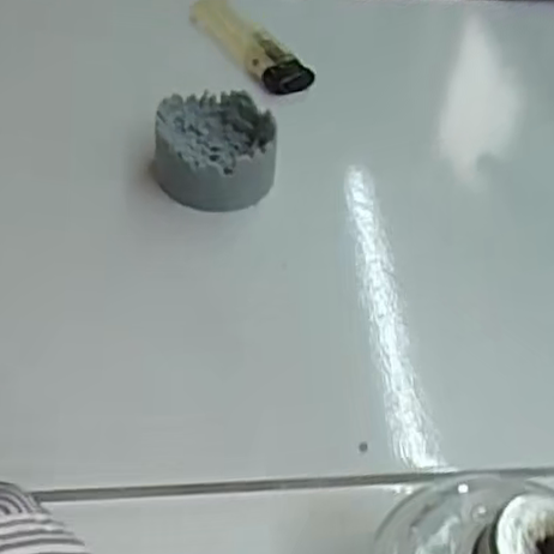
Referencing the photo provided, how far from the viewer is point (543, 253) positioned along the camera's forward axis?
0.502 m

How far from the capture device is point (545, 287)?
1.705 feet

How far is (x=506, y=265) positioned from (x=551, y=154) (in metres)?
0.085

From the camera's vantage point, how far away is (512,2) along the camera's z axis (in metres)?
0.445

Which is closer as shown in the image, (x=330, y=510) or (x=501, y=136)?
(x=330, y=510)

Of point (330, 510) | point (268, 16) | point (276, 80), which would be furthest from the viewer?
point (268, 16)

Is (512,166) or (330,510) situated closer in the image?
(330,510)

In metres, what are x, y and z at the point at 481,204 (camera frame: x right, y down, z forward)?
(0.124, -0.044, 0.497)

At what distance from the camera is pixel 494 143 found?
46.6cm

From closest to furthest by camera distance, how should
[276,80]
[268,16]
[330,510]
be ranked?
1. [330,510]
2. [276,80]
3. [268,16]

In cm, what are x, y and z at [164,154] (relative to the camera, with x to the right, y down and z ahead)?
(-4.4, -4.8, 32.0)

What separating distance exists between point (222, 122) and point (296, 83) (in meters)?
0.050

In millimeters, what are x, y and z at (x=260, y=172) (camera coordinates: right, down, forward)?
(-6, -41, 320)

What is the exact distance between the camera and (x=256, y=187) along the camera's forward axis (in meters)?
0.328

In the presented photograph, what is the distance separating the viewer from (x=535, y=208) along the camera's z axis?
48.2cm

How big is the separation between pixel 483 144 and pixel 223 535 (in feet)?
0.998

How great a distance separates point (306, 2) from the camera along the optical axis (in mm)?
446

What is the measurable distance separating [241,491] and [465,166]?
290mm

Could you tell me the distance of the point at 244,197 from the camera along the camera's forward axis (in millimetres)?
329

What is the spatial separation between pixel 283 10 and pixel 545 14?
141 mm

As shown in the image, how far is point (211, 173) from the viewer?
31.7 centimetres

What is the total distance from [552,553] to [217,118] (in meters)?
0.234
